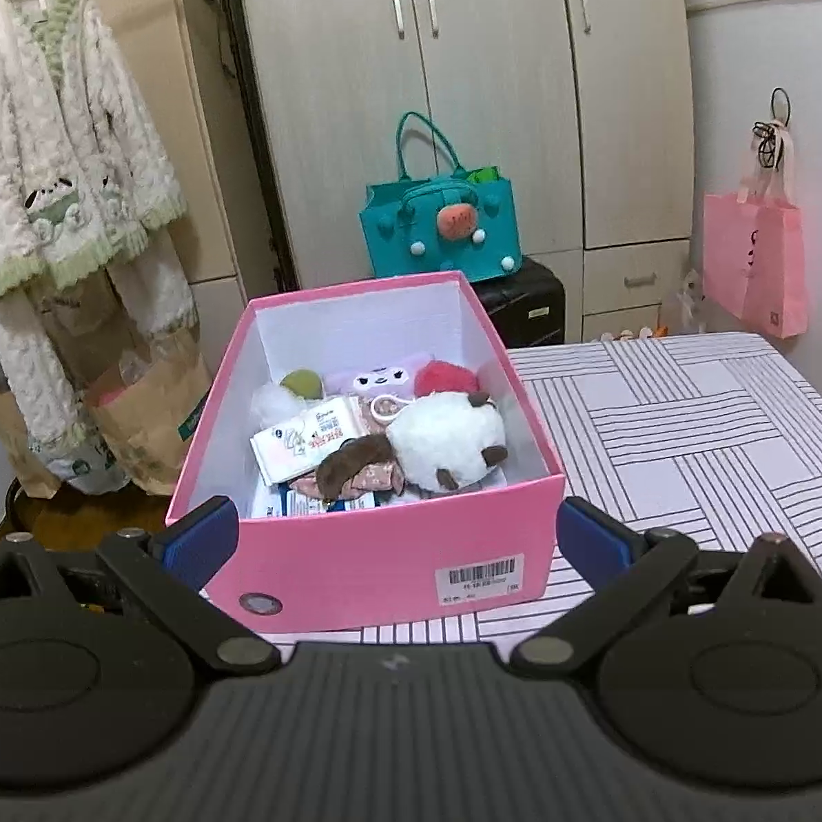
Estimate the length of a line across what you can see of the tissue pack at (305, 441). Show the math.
True size ≈ 9.1 cm
Edge pixels: (258, 466), (362, 412)
Size in pixels = sqrt((362 - 258)^2 + (466 - 412)^2) = 117 px
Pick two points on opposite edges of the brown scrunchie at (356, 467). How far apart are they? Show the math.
True size ≈ 6.0 cm
Edge pixels: (317, 486), (388, 440)
Size in pixels = sqrt((388 - 317)^2 + (486 - 440)^2) = 85 px
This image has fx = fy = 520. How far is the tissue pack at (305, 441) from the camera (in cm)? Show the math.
Distance from the camera = focal length * true size / size in pixels = 520 * 9.1 / 117 = 40.4 cm
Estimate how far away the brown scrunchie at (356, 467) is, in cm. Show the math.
Distance from the camera = focal length * true size / size in pixels = 520 * 6.0 / 85 = 36.7 cm
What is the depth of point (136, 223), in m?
0.973
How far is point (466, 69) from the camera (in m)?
0.951
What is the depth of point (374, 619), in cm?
28.5
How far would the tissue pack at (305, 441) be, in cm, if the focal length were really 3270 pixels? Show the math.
Distance from the camera = focal length * true size / size in pixels = 3270 * 9.1 / 117 = 254.3 cm
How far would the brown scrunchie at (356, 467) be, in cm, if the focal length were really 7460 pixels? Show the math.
Distance from the camera = focal length * true size / size in pixels = 7460 * 6.0 / 85 = 526.6 cm
